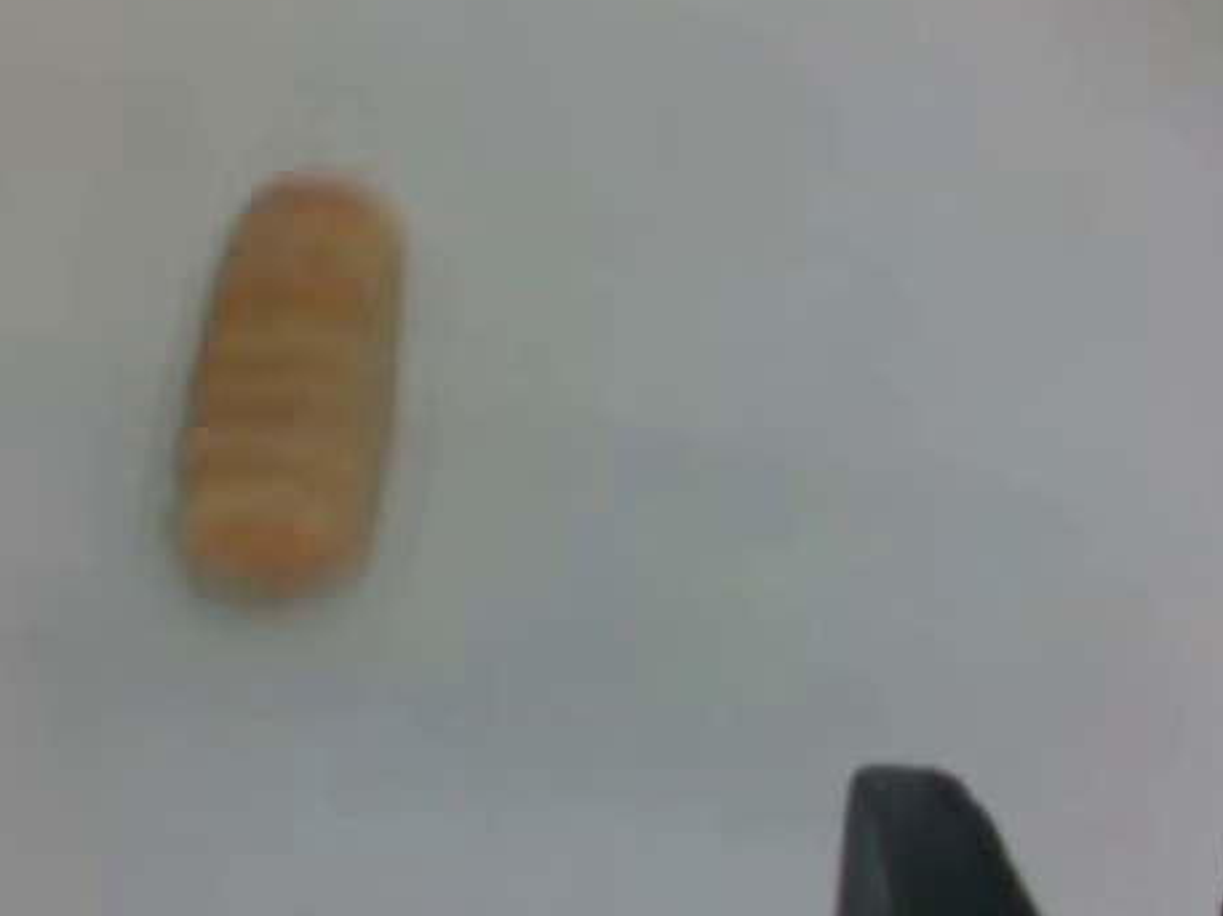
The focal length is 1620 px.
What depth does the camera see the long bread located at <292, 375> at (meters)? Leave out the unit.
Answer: 0.483
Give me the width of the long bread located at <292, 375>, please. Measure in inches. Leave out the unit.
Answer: 2.4
